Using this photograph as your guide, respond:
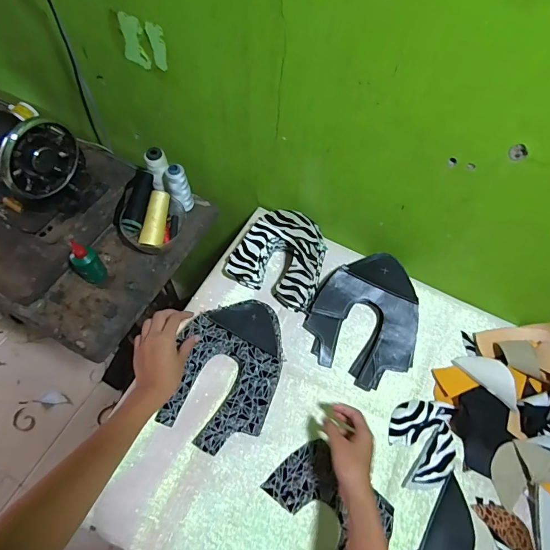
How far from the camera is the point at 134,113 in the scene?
787mm

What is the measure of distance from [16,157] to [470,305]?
82.5cm

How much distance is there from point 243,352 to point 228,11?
0.501 metres

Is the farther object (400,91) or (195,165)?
(195,165)

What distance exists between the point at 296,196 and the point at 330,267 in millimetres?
155

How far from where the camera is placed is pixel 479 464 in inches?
23.50

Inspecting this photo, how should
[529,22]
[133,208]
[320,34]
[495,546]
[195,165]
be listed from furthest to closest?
[195,165], [133,208], [495,546], [320,34], [529,22]

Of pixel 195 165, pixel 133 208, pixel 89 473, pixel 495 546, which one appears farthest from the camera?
pixel 195 165

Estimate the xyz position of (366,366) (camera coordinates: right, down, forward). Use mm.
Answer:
(157, 156, 659)

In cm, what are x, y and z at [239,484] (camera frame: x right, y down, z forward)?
(-5.3, 31.2, 57.8)

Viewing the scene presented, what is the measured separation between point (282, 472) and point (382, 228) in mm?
438

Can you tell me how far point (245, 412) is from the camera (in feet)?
2.002

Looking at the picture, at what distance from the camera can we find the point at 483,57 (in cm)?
39.0

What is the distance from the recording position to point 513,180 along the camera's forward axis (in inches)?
19.18

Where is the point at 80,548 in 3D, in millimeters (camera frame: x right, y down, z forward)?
(-578, 808, 1165)

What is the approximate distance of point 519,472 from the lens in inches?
22.93

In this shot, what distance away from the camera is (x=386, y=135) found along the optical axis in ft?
1.737

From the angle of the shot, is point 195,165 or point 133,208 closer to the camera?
point 133,208

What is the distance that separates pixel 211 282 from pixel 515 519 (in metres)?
0.602

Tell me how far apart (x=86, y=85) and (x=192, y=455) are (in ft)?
2.354

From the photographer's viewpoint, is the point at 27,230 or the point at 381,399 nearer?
the point at 381,399

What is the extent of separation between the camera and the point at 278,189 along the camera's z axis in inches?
29.49

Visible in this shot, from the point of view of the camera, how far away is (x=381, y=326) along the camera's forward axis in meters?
0.678
